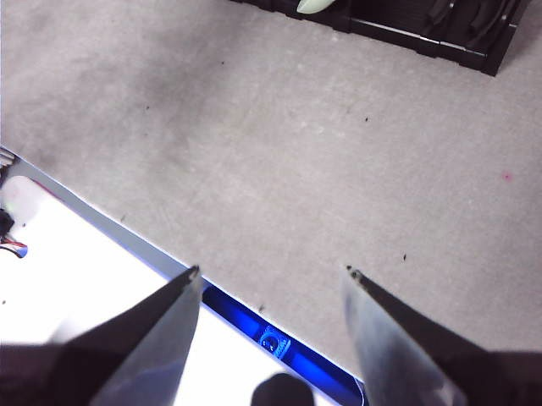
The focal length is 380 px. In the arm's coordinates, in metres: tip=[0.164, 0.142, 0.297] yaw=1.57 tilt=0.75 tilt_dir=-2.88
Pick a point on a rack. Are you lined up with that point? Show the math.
Rack: pixel (423, 25)
Spot straight below the gripper: (340, 319)
Error right in the picture: about 0.116 m
Error up in the picture: about 0.332 m
Picture right, in the arm's axes = (cos(yaw), sin(yaw)) = (cos(1.57), sin(1.57)) = (0.001, 1.000)
Picture up, in the arm's axes = (-sin(yaw), cos(yaw)) = (-1.000, 0.001)
Move = error right * picture right + error up * picture up = 0.116 * (0.001, 1.000) + 0.332 * (-1.000, 0.001) = (-0.332, 0.116) m
New position = tip + move = (0.164, 0.142) + (-0.332, 0.116) = (-0.168, 0.258) m
Distance to move = sqrt((-0.332)^2 + 0.116^2) = 0.352 m
Lined up (within 0.02 m)? 0.352 >= 0.02, so no
